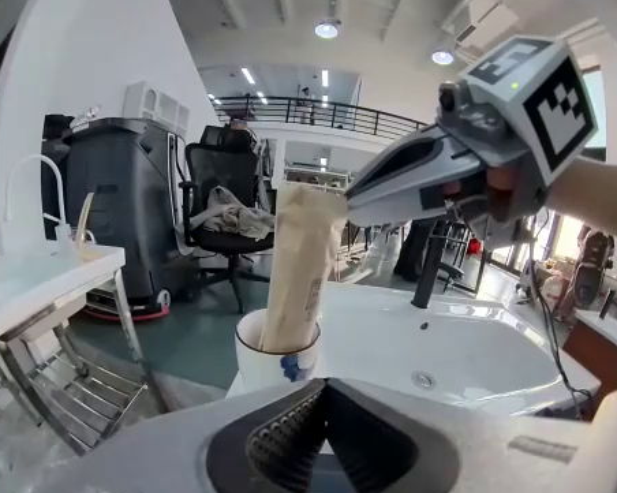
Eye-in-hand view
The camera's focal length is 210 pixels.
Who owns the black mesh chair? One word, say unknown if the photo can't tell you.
Unknown
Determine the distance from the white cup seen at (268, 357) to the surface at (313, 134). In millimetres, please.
6447
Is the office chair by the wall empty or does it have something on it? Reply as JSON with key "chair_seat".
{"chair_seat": "has something on it"}
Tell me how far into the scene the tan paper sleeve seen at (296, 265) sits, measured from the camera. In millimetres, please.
137
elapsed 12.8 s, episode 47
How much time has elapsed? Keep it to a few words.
12.8 s
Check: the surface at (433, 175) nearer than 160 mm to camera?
yes
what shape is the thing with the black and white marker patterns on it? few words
Roughly a cube
